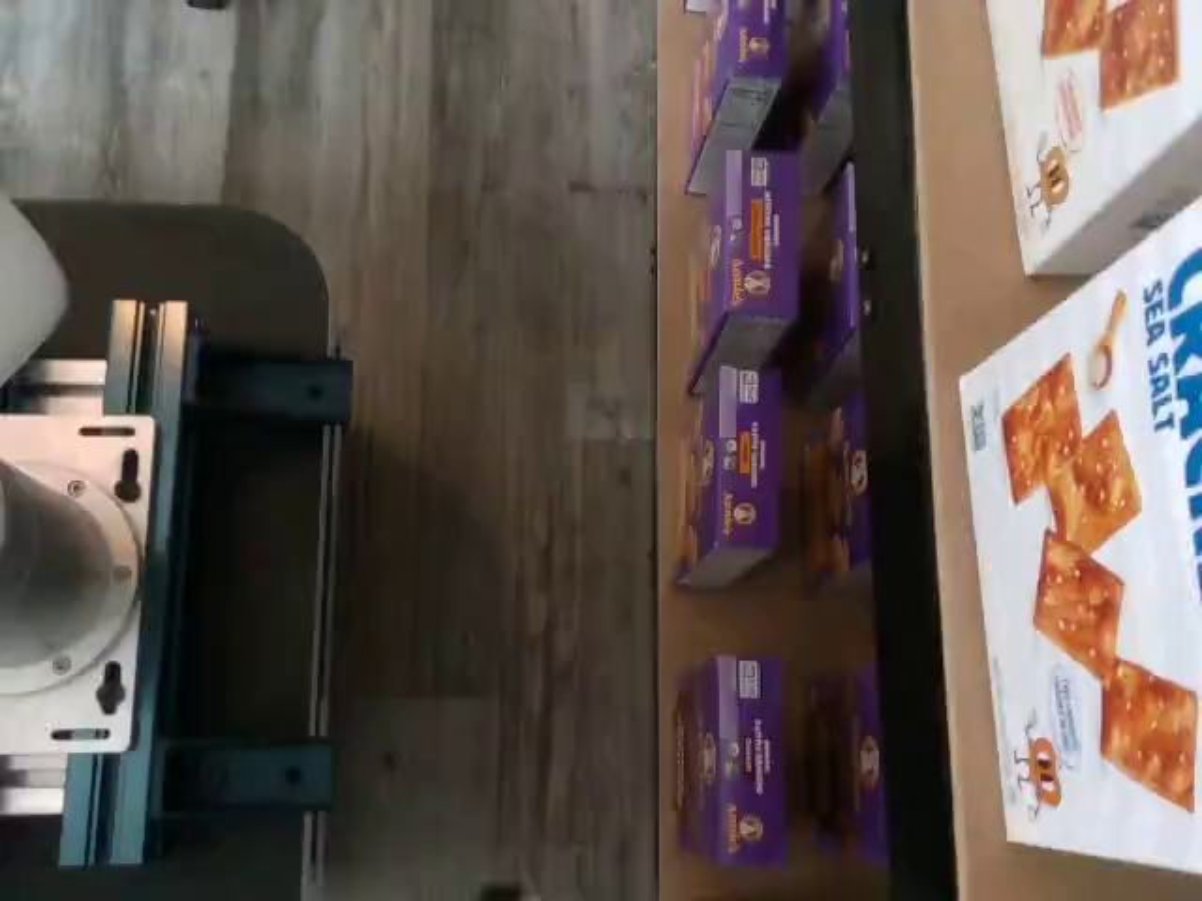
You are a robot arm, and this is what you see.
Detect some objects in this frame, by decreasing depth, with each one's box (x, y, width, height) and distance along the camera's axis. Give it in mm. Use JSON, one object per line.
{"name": "purple snack box", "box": [802, 0, 51, 193], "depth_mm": 1028}
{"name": "purple snack box", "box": [817, 163, 45, 220], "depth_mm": 943}
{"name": "purple snack box", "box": [804, 390, 67, 196], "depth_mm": 935}
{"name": "purple snack box", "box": [686, 0, 103, 195], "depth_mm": 919}
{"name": "purple snack box", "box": [687, 150, 113, 242], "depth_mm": 865}
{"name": "purple snack box", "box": [678, 366, 105, 222], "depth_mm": 821}
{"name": "purple snack box", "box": [853, 666, 35, 199], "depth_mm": 811}
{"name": "purple snack box", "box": [674, 655, 113, 212], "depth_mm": 784}
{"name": "white cracker box", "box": [988, 0, 214, 274], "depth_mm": 324}
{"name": "white cracker box", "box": [960, 201, 242, 670], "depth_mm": 286}

